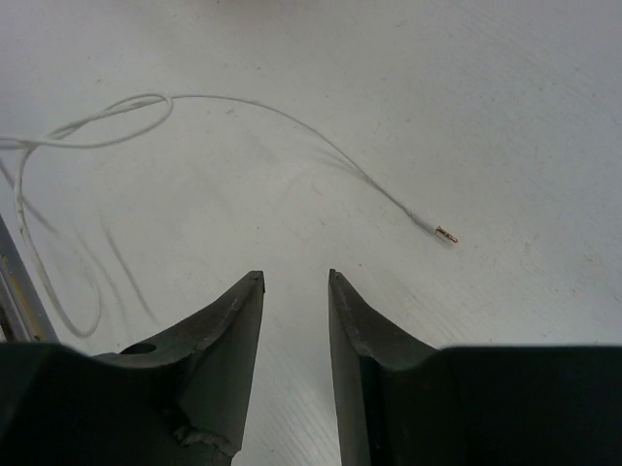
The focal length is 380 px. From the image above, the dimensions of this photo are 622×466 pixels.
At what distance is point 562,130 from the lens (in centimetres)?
24.6

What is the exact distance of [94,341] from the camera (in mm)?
265

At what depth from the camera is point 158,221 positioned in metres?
0.29

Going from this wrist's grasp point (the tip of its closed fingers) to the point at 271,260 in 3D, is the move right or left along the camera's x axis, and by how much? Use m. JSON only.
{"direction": "left", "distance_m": 0.020}

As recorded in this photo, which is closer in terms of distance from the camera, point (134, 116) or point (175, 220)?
point (175, 220)

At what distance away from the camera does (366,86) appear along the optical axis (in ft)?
0.94

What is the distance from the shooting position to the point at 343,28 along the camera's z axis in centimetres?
30.8

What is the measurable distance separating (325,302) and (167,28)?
296mm

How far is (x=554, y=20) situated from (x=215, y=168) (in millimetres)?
270

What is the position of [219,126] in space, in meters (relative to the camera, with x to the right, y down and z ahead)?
(-0.073, -0.089, 0.302)

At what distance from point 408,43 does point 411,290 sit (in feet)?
0.63

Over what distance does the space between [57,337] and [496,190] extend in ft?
1.05

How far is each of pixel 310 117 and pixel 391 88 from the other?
63 millimetres

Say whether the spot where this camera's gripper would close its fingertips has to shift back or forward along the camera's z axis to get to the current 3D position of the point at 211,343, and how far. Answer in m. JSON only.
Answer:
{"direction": "back", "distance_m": 0.070}

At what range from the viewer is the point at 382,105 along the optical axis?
0.914 ft

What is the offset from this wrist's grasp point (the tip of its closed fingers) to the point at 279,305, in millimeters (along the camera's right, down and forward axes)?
(-14, 27, 98)

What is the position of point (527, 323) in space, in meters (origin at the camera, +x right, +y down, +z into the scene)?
(0.123, 0.048, 0.215)

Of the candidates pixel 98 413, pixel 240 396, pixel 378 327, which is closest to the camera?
pixel 98 413

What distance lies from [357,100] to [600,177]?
166 mm

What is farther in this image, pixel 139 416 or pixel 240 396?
pixel 240 396

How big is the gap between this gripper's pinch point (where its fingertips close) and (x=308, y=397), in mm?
110

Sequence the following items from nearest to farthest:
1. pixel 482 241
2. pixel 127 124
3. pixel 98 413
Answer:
pixel 98 413, pixel 482 241, pixel 127 124

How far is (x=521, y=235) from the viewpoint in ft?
0.76

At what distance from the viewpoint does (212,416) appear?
8.0cm

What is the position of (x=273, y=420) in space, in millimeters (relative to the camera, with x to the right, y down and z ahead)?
(-22, 109, 226)

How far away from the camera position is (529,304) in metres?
0.22

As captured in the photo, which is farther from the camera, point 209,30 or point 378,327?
point 209,30
